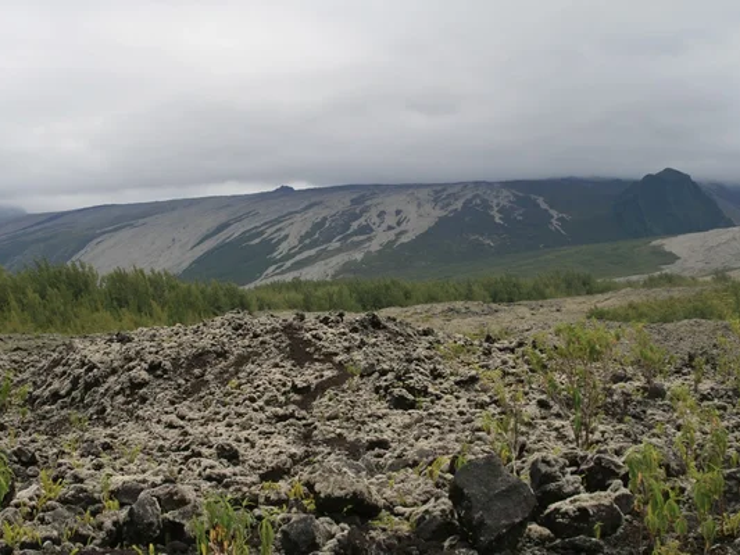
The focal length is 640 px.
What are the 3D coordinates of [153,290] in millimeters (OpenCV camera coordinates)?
(-9391, 578, 27573)

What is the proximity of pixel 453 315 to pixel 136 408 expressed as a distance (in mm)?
19156

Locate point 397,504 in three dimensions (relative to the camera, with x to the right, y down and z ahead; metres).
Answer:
(0.24, 1.99, 5.62)

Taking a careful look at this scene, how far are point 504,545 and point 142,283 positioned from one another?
2488cm

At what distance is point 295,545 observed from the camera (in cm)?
466

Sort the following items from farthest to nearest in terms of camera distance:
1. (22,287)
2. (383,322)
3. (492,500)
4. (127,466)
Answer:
(22,287)
(383,322)
(127,466)
(492,500)

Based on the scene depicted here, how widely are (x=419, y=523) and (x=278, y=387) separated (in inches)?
180

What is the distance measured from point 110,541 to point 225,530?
46.2 inches

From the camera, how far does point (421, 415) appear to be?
27.0ft

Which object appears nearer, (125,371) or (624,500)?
(624,500)

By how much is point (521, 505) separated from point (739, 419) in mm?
4556

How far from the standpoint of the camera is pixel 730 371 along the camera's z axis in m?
11.0

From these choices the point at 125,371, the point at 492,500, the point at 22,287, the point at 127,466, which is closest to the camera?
the point at 492,500

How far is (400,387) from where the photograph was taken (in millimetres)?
9067

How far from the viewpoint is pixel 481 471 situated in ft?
16.7

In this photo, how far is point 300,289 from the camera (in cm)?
4534

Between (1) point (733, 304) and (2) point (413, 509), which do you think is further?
(1) point (733, 304)

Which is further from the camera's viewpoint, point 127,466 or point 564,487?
point 127,466

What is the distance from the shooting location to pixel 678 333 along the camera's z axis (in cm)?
1727

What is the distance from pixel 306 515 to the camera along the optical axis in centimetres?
492

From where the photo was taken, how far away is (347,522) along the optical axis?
5.19 metres

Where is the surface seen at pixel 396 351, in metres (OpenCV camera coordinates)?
(0.46, 1.30, 11.20)

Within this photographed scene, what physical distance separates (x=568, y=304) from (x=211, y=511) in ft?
99.9
